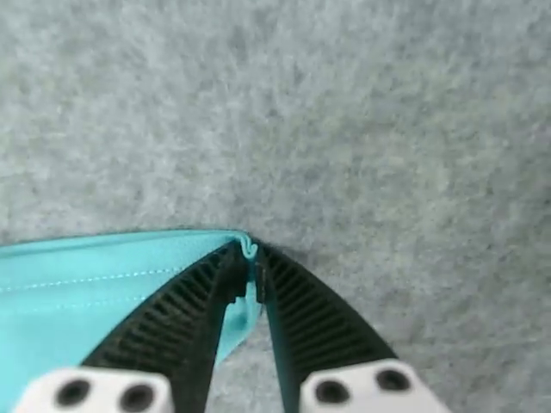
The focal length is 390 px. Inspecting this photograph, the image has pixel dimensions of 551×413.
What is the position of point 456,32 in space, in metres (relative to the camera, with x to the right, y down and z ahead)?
(0.045, -0.041, 0.096)

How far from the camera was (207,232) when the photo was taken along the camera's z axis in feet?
0.383

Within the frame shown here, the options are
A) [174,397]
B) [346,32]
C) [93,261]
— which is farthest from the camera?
[93,261]

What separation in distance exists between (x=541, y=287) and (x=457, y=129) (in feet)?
0.197

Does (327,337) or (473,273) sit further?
(473,273)

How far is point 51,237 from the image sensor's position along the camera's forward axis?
120 mm

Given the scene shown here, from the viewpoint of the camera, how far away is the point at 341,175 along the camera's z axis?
0.362ft

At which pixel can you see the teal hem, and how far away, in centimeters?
(104, 275), 12.2 centimeters

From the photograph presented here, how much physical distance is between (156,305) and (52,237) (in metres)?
0.047

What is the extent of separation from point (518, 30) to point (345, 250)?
0.236 ft

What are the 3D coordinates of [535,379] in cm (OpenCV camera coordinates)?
(9.2, 6.2, 13.6)

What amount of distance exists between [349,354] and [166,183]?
0.067 metres

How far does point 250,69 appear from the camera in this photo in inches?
3.96

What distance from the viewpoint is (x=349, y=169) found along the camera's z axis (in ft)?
0.359

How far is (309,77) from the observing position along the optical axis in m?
0.101

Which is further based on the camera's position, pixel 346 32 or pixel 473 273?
pixel 473 273

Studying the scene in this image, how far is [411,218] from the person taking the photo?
11.4 cm

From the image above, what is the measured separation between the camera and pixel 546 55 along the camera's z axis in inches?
3.82
